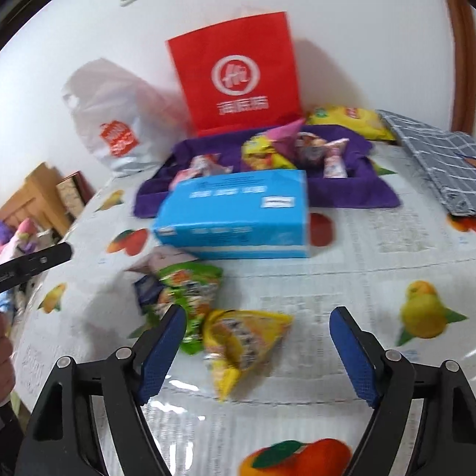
Comparing the grey checked cloth with the blue tissue pack, the object at greater depth is the grey checked cloth.
The blue tissue pack has a width of 9 cm.
The yellow chip bag seen at column 237, row 339 sits 14 cm from the camera.
